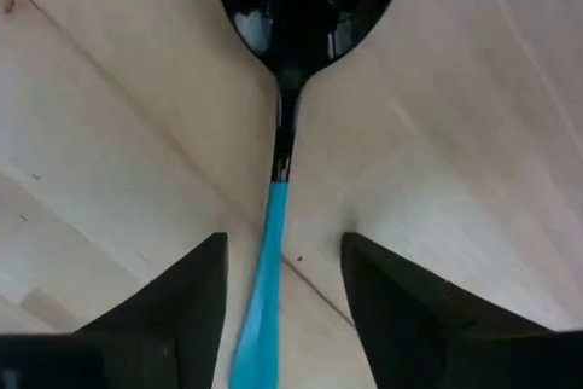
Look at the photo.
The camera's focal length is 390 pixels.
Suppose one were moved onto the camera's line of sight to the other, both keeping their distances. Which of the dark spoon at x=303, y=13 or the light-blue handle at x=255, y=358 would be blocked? The light-blue handle.
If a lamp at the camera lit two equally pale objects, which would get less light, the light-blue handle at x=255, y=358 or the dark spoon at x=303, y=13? The light-blue handle.
